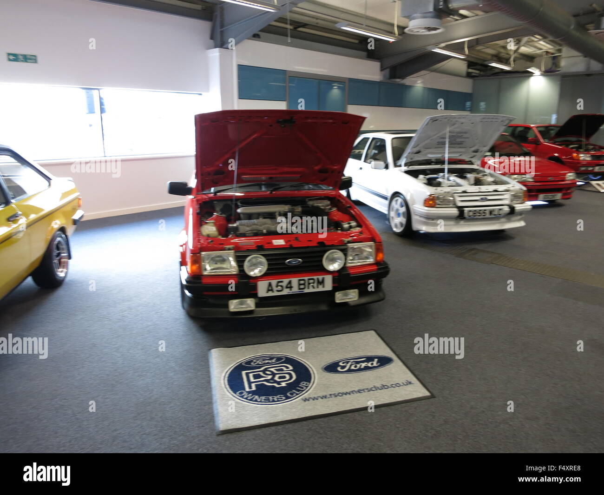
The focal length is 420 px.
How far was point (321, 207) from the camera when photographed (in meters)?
3.62

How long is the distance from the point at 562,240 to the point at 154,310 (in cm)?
511

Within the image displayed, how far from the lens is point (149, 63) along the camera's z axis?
22.9 feet

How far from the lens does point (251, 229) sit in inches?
127

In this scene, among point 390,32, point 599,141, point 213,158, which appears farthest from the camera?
point 599,141

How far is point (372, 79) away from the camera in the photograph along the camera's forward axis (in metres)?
11.3

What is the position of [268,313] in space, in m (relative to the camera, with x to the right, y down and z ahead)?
(-0.22, 0.44, 2.79)

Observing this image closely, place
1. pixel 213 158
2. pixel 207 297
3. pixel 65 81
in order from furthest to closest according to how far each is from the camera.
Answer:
pixel 65 81
pixel 213 158
pixel 207 297

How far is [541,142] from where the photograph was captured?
9227 mm

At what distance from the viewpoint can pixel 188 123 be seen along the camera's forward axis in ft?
26.5

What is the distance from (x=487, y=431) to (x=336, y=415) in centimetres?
74

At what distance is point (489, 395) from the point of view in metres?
2.32

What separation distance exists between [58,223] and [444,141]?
453cm

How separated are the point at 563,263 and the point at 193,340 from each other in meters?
4.01

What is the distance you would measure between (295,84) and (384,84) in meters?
3.50

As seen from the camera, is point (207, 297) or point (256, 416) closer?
point (256, 416)

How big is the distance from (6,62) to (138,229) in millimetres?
2735

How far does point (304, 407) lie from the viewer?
221 centimetres

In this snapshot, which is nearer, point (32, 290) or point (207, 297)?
point (207, 297)

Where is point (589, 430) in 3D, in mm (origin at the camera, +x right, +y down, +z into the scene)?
(1403, 892, 2029)

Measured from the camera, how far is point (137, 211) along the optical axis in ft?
24.2

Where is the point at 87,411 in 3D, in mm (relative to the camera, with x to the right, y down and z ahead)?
(-1127, 858, 2184)

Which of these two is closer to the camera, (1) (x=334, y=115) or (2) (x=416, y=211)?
(1) (x=334, y=115)
